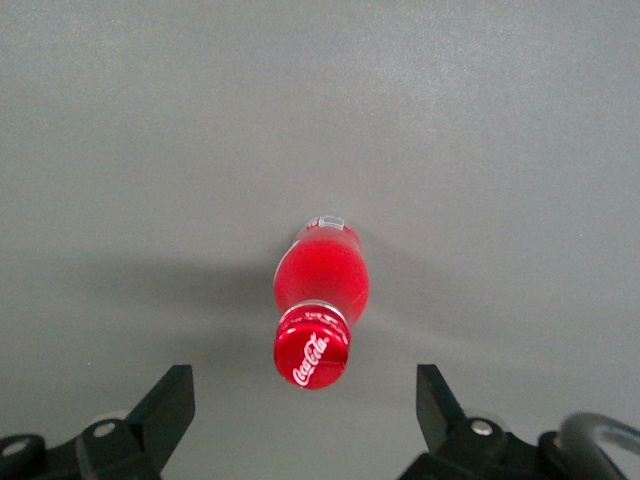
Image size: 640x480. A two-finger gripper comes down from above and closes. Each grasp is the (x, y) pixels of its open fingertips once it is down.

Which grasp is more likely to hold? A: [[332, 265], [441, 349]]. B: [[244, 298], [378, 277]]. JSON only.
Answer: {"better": "B", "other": "slips"}

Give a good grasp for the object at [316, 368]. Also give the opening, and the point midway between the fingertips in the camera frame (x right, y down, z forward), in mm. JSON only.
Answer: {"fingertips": [[264, 266], [373, 355]], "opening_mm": 56, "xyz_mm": [-2, 28, 151]}

